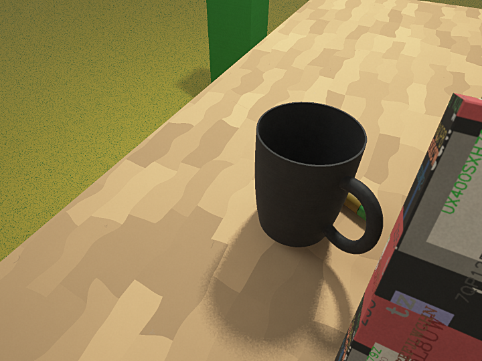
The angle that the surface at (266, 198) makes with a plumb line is 3°.
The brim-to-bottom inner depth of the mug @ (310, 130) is 91 millimeters.
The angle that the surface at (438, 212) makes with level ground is 68°.
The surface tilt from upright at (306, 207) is 2°.
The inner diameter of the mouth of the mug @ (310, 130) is 73 millimeters.
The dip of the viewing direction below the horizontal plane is 44°.
